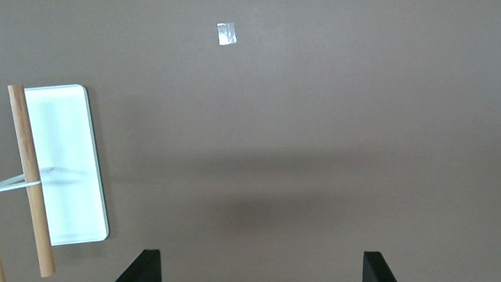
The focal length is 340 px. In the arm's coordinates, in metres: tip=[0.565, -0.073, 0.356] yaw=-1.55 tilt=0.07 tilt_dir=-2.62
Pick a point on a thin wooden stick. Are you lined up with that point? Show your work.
Thin wooden stick: at (18, 103)
Where the gripper would land: (271, 132)
Offset right in the image: about -0.296 m
Offset up in the image: about 0.059 m
Image right, in the arm's axes = (cos(yaw), sin(yaw)) = (cos(-1.55), sin(-1.55)) = (0.021, -1.000)
Image up, in the arm's axes = (-sin(yaw), cos(yaw)) = (1.000, 0.021)
Move = offset right * image right + offset up * image up = -0.296 * (0.021, -1.000) + 0.059 * (1.000, 0.021) = (0.053, 0.297) m
New position = tip + move = (0.565, -0.073) + (0.053, 0.297) = (0.618, 0.224) m
Distance to move = sqrt(0.053^2 + 0.297^2) = 0.302 m
Lined up (within 0.02 m)? 0.302 >= 0.02, so no
